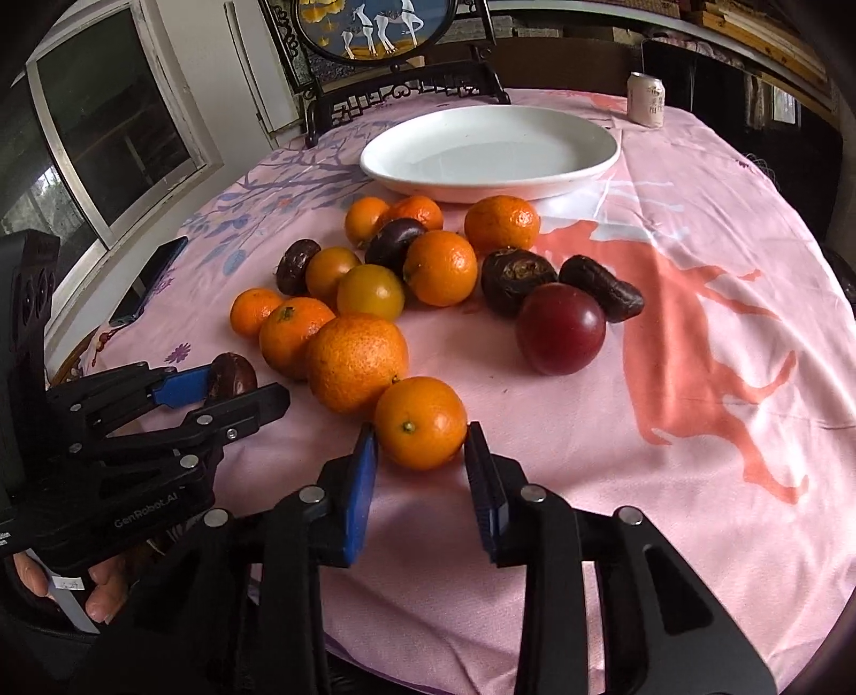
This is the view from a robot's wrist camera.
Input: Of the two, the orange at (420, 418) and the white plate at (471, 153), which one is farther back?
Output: The white plate is the farther one.
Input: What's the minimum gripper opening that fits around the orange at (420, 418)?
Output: Looks like 3.2 cm.
